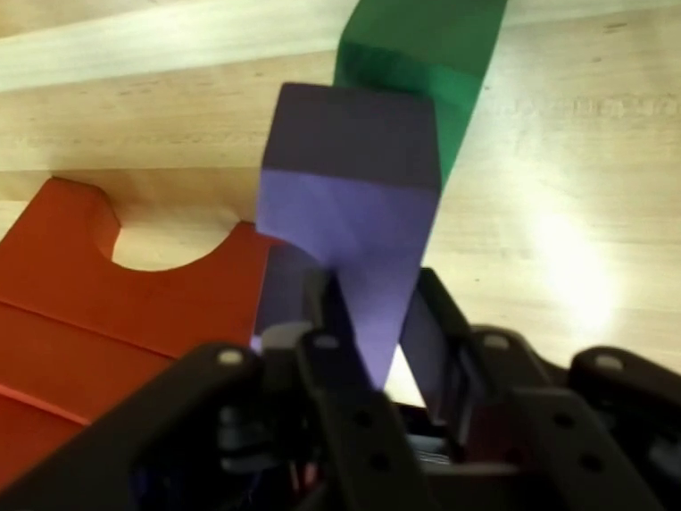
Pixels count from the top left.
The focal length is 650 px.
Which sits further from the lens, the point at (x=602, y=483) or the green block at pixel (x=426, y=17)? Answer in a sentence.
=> Out of the green block at pixel (x=426, y=17) and the point at (x=602, y=483), the one further from the camera is the green block at pixel (x=426, y=17).
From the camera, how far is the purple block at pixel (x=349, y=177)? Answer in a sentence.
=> The range from the camera to the purple block at pixel (x=349, y=177) is 139 millimetres.
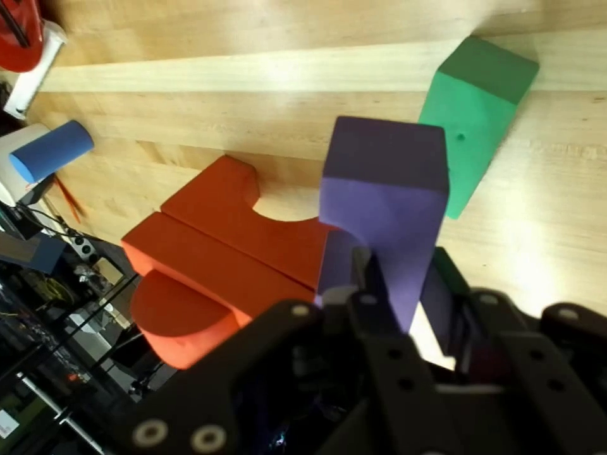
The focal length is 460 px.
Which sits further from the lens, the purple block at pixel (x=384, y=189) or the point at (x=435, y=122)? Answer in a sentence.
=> Out of the point at (x=435, y=122) and the purple block at pixel (x=384, y=189), the one further from the camera is the point at (x=435, y=122).
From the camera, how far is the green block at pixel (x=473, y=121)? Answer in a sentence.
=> The range from the camera to the green block at pixel (x=473, y=121) is 197 millimetres.
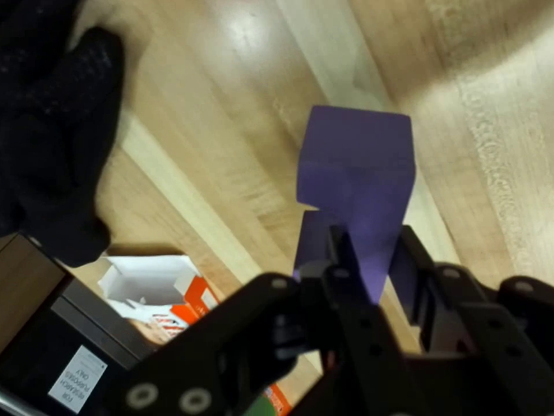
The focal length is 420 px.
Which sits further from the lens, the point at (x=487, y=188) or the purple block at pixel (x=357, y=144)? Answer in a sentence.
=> Out of the purple block at pixel (x=357, y=144) and the point at (x=487, y=188), the one further from the camera is the point at (x=487, y=188).
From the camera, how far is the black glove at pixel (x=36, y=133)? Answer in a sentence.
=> The range from the camera to the black glove at pixel (x=36, y=133) is 192 millimetres.
